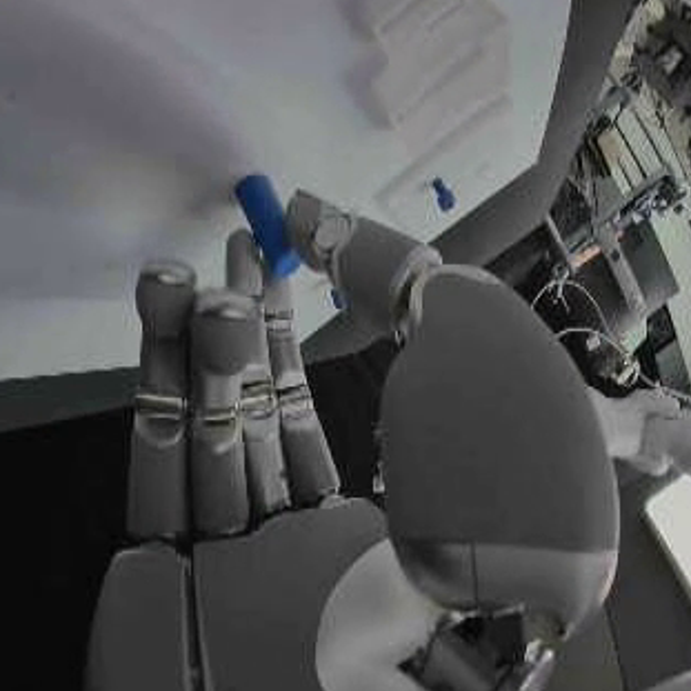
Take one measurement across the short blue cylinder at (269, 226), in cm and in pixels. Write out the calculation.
True size ≈ 4.4 cm
Opposite edges: (249, 177), (290, 275)
Size in pixels = √((290 - 249)² + (275 - 177)²) = 106 px
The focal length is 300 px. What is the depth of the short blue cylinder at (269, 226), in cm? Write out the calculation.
Distance from the camera = focal length × true size / size in pixels = 300 × 4.4 / 106 = 12.5 cm
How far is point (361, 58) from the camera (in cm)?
10.9
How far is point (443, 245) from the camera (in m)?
0.391
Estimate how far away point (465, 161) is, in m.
0.210
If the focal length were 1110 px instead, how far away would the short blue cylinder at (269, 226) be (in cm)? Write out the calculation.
Distance from the camera = focal length × true size / size in pixels = 1110 × 4.4 / 106 = 46.1 cm
